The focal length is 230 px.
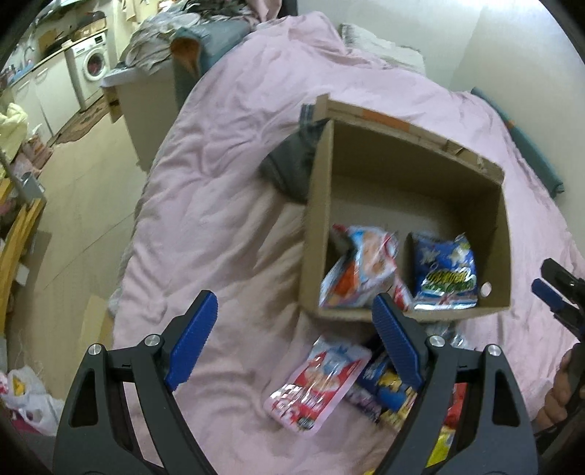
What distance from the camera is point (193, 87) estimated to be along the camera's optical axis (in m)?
0.336

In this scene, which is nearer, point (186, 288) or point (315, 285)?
point (315, 285)

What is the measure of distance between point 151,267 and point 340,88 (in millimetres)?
683

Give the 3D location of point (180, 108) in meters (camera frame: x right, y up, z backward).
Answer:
(-0.248, 0.275, -0.389)

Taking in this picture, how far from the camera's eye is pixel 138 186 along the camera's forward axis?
2.917ft

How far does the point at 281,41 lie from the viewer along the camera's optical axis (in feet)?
1.565

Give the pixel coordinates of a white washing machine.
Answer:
(91, 69)

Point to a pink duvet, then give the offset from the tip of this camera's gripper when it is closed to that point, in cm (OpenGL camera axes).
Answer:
(227,205), offset (-8.8, 7.4, -15.9)

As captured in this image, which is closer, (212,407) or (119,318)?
(212,407)

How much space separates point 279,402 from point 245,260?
16.2 cm

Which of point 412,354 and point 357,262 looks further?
point 357,262

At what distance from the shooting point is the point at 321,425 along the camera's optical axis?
14.4 centimetres

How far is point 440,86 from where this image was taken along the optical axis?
791mm

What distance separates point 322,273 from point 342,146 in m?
0.151

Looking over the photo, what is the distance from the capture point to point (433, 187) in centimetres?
28.1

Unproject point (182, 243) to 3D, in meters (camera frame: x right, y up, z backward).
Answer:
(-0.137, -0.010, -0.253)

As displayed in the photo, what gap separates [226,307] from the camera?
21.8cm

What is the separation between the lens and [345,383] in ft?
0.579

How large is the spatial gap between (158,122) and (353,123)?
2.353 feet
